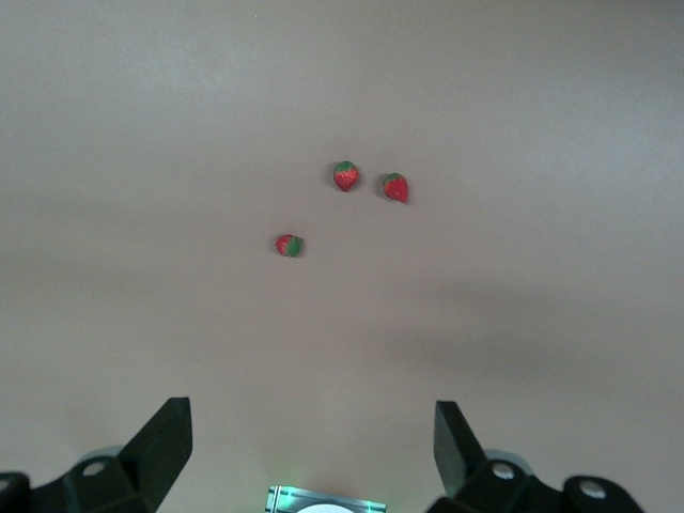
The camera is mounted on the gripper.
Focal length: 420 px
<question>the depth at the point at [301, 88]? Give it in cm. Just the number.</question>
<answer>52.6</answer>
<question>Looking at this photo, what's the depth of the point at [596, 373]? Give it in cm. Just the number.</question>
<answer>61.6</answer>
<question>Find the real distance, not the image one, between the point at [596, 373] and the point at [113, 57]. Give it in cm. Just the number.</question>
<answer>80.1</answer>
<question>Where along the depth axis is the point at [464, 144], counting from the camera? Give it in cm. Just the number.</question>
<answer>54.1</answer>
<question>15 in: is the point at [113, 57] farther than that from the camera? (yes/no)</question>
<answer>Yes</answer>
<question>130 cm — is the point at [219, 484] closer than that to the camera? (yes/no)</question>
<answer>Yes</answer>
